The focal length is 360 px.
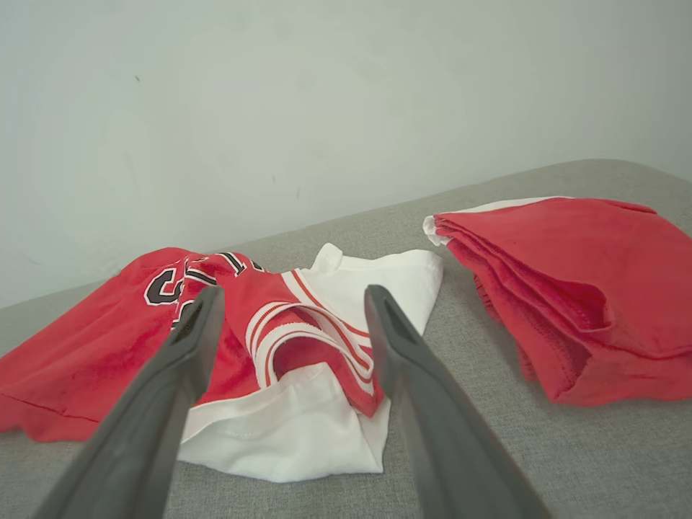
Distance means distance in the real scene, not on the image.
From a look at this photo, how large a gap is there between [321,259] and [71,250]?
0.575 metres

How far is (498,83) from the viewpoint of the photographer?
53.3 cm

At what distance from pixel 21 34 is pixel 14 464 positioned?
573 mm

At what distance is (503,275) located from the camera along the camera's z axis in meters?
0.209

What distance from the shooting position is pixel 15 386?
23.6 centimetres

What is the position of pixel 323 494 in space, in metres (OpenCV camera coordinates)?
(-0.012, 0.122, 0.180)

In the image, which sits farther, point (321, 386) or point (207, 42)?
point (207, 42)

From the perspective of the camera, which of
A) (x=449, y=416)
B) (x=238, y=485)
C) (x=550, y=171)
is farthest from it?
(x=550, y=171)

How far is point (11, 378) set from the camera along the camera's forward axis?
0.262m

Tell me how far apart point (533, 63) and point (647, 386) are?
1.640ft

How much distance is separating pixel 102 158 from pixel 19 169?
0.157 metres

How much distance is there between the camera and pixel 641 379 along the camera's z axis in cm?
18.0

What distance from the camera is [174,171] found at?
554mm

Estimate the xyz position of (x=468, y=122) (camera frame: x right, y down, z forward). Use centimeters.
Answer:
(18.7, -21.0, 55.9)

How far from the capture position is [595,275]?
0.682 ft

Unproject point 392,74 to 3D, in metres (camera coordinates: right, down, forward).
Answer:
(0.067, -0.267, 0.513)

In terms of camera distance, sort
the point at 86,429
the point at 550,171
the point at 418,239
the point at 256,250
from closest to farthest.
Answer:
1. the point at 86,429
2. the point at 418,239
3. the point at 256,250
4. the point at 550,171

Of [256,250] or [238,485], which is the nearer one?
[238,485]

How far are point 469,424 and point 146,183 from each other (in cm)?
63.1

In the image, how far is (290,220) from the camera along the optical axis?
0.616 metres

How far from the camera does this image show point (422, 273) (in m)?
0.284

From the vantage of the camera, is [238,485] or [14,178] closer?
[238,485]

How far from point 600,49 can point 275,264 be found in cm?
55.2
